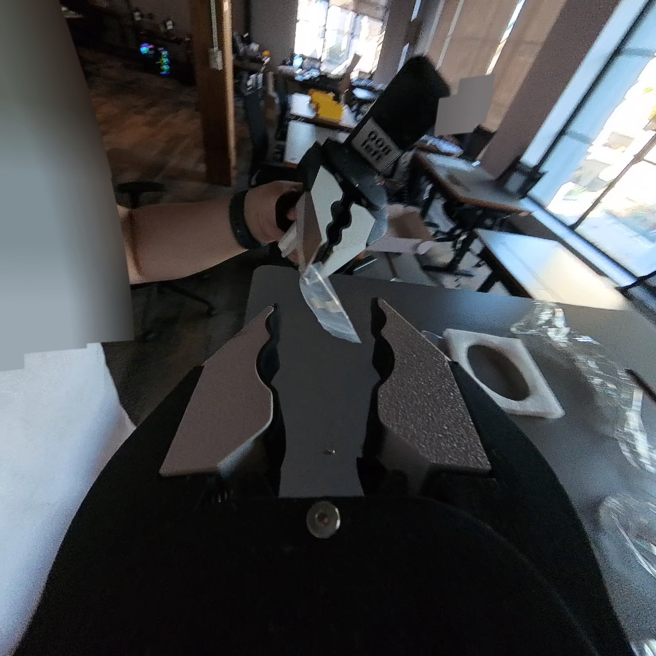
* **less depth (the spot at pixel (x=187, y=349) vs the spot at pixel (x=239, y=189)):** The spot at pixel (x=187, y=349).
* **the spot at pixel (x=392, y=123) to the spot at pixel (x=239, y=189) straight line:** 11.1 feet.
* **the spot at pixel (x=291, y=155) distance to camera:** 6.8 feet.
* **Euclidean the spot at pixel (x=291, y=155)–the spot at pixel (x=187, y=349):** 5.2 feet.
* **lens-to-spot at pixel (x=335, y=319) distance:** 0.5 feet.
* **viewer distance to the spot at pixel (x=392, y=123):** 0.7 feet.
* **farther object (the spot at pixel (x=228, y=319) | the spot at pixel (x=245, y=428)):** The spot at pixel (x=228, y=319).
